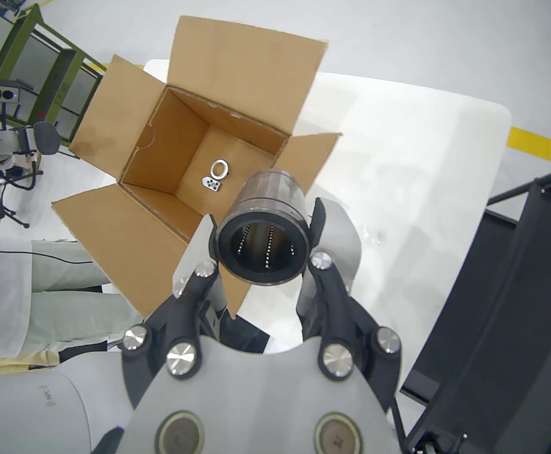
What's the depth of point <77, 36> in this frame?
~219.1 cm

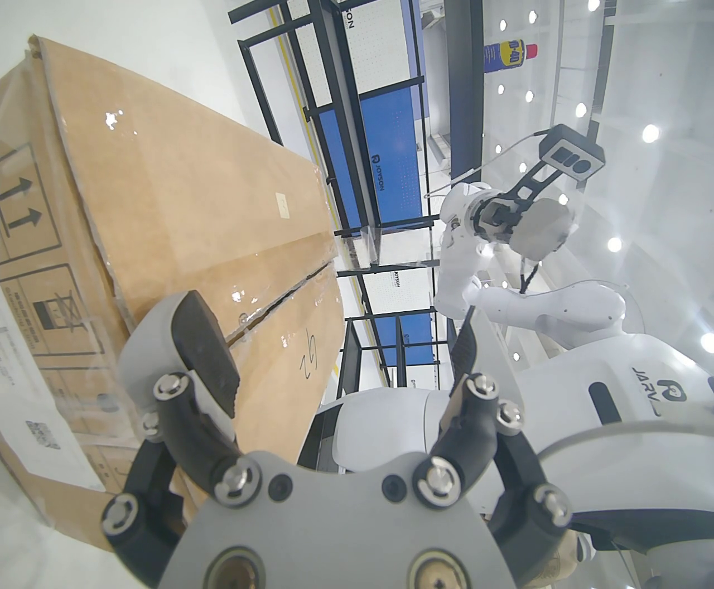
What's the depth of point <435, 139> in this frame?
~308.9 cm

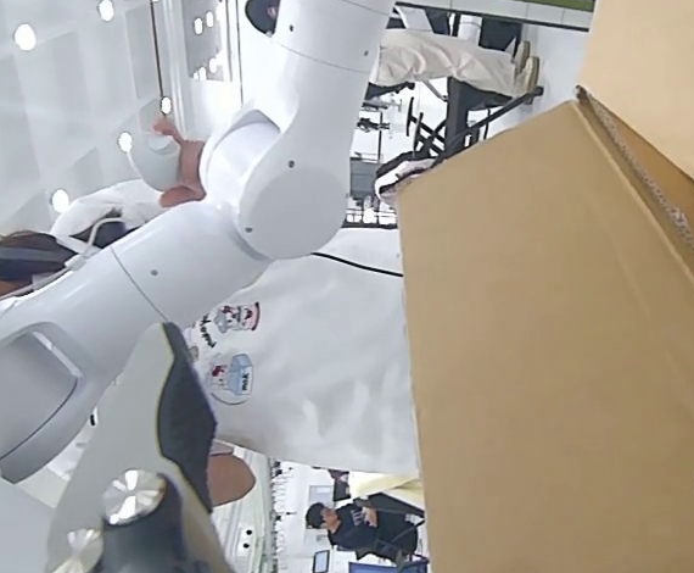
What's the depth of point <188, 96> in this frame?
~701.0 cm

